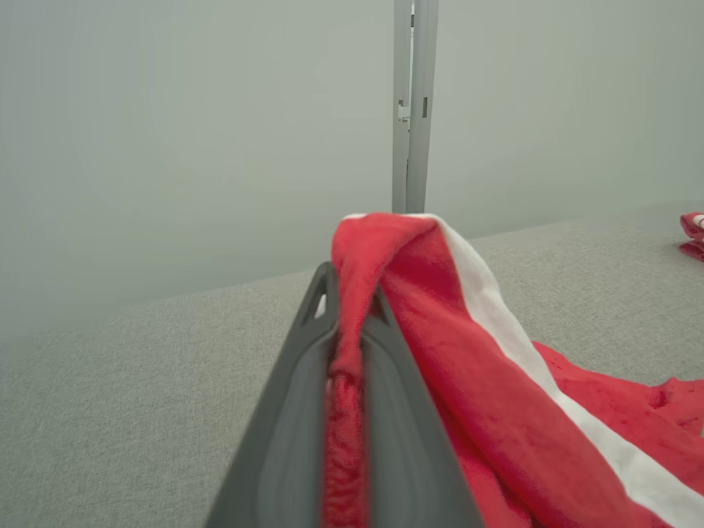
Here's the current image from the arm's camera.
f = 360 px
Q: Tell me which of the grey cushion at [115, 381] and point [122, 34] sits nearer to the lens.
A: grey cushion at [115, 381]
Q: Find the depth of point [694, 303]. [centimetres] Number only.
A: 34.1
Q: Now determine: point [703, 320] or point [85, 173], which is farther from the camera?
A: point [85, 173]
Q: what's the real distance the grey cushion at [115, 381] to point [234, 305]
[centimetres] Number only.
A: 12.4
